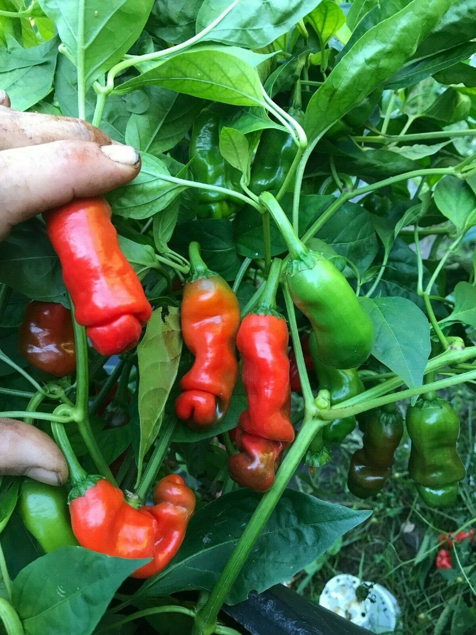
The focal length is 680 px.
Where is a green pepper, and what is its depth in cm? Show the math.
Pixel: (434, 449)
Edges: (428, 392), (439, 506)
Span in pixels = sqrt((439 - 428)^2 + (506 - 392)^2) = 115 px
Real span: about 4.9 cm
Distance = focal length * real span / span in pixels = 680 * 4.9 / 115 = 29.0 cm
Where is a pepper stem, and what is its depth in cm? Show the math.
Pixel: (283, 225)
Edges: (263, 192), (301, 255)
Span in pixels = sqrt((301 - 263)^2 + (255 - 192)^2) = 74 px
Real span: about 2.5 cm
Distance = focal length * real span / span in pixels = 680 * 2.5 / 74 = 23.0 cm
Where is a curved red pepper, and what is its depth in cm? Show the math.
Pixel: (98, 274)
Edges: (71, 203), (127, 349)
Span in pixels = sqrt((127 - 71)^2 + (349 - 203)^2) = 156 px
Real span: about 4.8 cm
Distance = focal length * real span / span in pixels = 680 * 4.8 / 156 = 20.9 cm
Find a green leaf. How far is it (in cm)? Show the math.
Pixel: (268, 548)
Edges: (136, 594), (367, 512)
Span in pixels = sqrt((367 - 136)^2 + (594 - 512)^2) = 245 px
Real span: about 9.1 cm
Distance = focal length * real span / span in pixels = 680 * 9.1 / 245 = 25.3 cm
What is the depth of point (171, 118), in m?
0.258
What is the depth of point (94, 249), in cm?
20.8
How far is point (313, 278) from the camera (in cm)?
22.1
